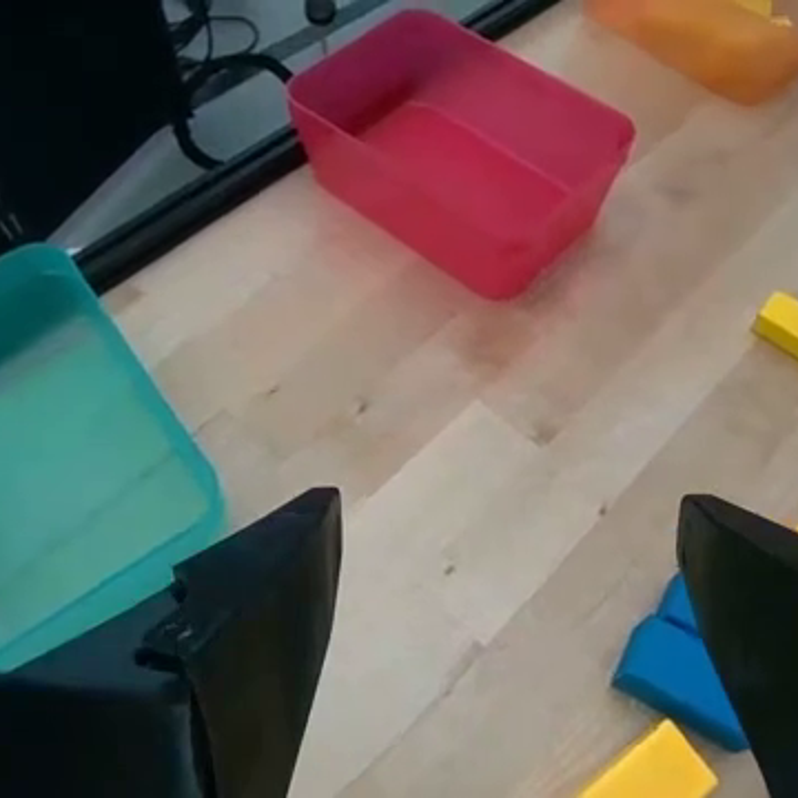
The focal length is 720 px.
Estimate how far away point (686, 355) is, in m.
0.419
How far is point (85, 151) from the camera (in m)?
1.481
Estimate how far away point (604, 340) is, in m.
0.422
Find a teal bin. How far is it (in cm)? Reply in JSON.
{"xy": [7, 479], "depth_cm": 36.4}
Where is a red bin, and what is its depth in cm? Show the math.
Pixel: (459, 145)
Edges: (395, 238), (499, 47)
Apparent span = √((499 − 395)² + (238 − 47)²) = 217 px
Physical span ≈ 14.2 cm
Depth = focal length × physical span / apparent span = 720 × 14.2 / 217 = 47.1 cm
